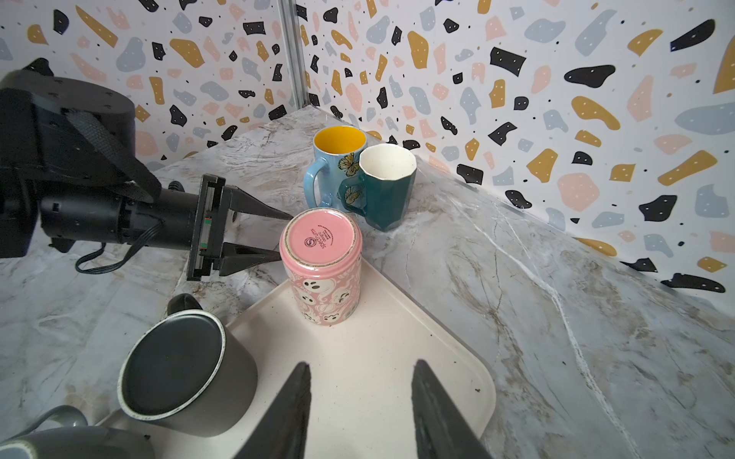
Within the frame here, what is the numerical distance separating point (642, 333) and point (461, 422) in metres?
0.43

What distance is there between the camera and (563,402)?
278 mm

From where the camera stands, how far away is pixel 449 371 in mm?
294

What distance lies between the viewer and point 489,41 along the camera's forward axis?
0.40 m

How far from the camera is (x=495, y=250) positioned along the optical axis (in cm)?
41.1

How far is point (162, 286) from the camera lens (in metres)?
0.37

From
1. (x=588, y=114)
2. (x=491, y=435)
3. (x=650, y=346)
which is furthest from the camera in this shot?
(x=588, y=114)

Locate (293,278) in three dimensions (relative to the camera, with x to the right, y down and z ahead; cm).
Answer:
(-6.8, 4.8, 25.7)

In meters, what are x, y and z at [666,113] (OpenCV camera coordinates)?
(0.371, -0.130, 0.314)

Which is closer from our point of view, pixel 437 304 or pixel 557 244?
pixel 437 304

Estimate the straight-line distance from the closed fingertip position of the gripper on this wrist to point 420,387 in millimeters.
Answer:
24

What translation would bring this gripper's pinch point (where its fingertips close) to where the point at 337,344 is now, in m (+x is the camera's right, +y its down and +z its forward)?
(-0.028, 0.083, 0.218)

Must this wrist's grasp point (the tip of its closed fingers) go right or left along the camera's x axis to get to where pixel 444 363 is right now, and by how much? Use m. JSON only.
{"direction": "right", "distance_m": 0.097}

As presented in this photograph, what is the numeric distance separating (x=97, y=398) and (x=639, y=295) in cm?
68.5

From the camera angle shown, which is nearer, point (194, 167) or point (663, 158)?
point (663, 158)

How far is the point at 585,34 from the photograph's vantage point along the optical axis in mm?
328

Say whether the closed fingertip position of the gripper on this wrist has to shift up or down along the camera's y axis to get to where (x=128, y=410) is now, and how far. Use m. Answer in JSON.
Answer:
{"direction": "down", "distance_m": 0.075}

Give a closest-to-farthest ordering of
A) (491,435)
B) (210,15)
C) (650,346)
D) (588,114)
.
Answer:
(491,435)
(650,346)
(588,114)
(210,15)

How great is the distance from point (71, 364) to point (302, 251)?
0.31 m

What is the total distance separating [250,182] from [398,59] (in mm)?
377

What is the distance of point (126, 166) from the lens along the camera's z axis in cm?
21.2

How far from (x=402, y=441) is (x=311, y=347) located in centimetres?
13.2

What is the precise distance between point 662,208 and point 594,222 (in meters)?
0.07

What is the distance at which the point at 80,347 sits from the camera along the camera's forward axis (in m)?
0.31

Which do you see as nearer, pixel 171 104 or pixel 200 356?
pixel 200 356

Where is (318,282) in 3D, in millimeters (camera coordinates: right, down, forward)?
(-42, 49, 248)

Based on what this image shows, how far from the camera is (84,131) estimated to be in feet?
0.60
